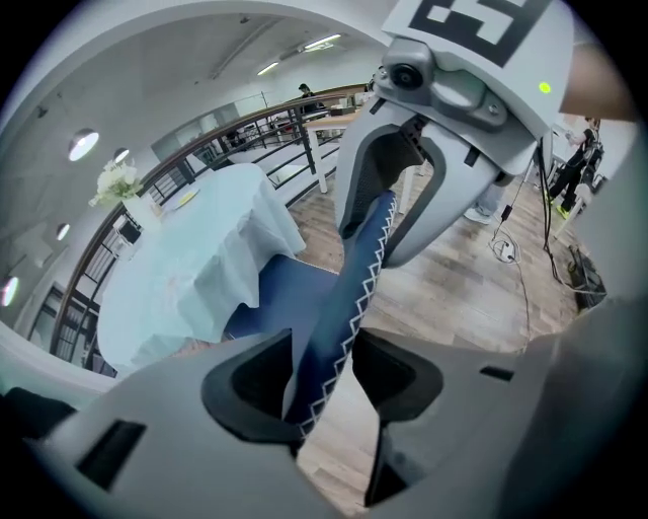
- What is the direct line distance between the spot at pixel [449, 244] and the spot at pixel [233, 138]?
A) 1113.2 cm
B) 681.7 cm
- B
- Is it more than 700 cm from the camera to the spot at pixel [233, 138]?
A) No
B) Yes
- A
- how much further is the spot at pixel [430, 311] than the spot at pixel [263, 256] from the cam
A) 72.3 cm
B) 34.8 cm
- B
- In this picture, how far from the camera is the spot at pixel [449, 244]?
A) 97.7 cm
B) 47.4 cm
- A
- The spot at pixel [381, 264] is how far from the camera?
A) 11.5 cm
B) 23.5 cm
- A
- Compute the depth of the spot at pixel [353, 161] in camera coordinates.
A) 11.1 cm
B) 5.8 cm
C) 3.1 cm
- A
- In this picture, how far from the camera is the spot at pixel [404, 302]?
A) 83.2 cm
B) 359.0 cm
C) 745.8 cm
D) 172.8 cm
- A
